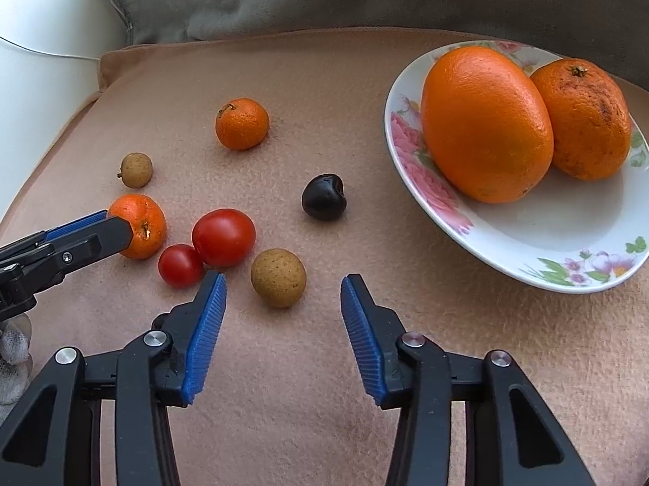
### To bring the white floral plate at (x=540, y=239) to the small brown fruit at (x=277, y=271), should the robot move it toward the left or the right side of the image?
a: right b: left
b

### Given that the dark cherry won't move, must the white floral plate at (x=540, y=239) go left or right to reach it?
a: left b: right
a

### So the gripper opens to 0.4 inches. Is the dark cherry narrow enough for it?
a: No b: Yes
a

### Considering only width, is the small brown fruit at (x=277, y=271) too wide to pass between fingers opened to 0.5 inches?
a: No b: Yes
b

